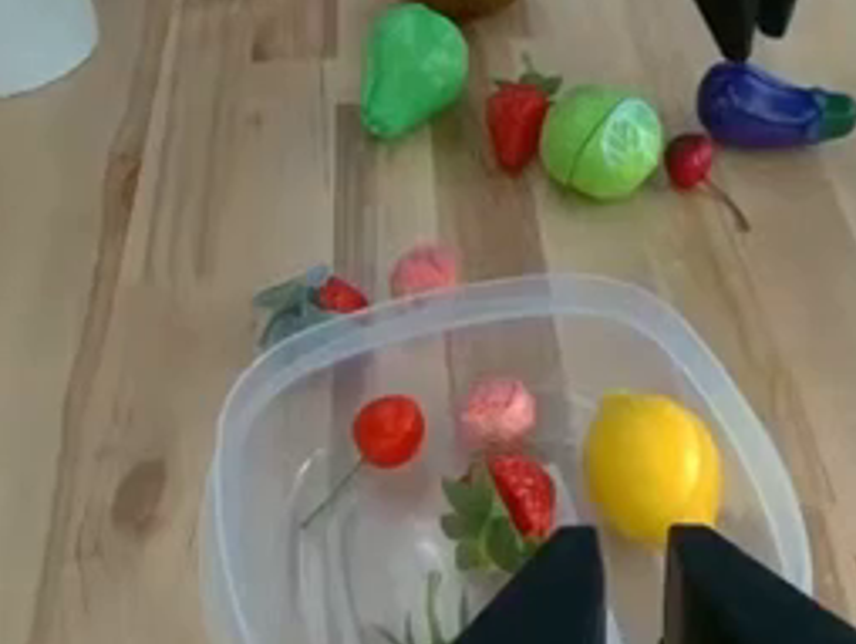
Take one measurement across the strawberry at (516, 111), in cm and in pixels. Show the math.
True size ≈ 4.7 cm
Opposite edges: (498, 162), (531, 70)
Apparent size = √((531 − 498)² + (162 − 70)²) = 98 px
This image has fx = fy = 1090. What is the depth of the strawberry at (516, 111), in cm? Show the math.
Depth = focal length × true size / apparent size = 1090 × 4.7 / 98 = 52.3 cm
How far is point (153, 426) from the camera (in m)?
0.416
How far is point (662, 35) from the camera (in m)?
0.597
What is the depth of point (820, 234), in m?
0.491
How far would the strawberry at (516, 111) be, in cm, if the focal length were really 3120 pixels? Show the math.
Depth = focal length × true size / apparent size = 3120 × 4.7 / 98 = 149.6 cm
